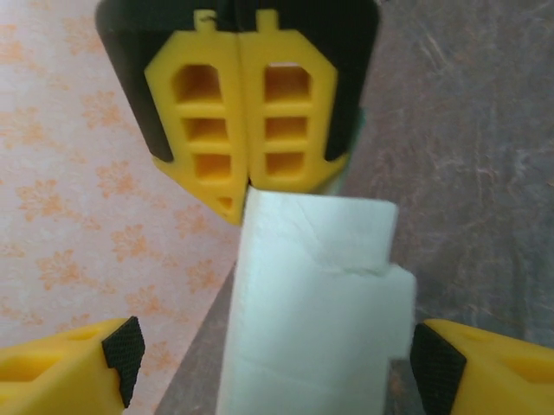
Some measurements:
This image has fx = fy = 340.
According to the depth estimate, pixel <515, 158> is 28 cm from the camera.
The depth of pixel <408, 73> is 46 cm.
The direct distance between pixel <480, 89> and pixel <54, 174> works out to 52 cm.
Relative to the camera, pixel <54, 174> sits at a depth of 44 cm.
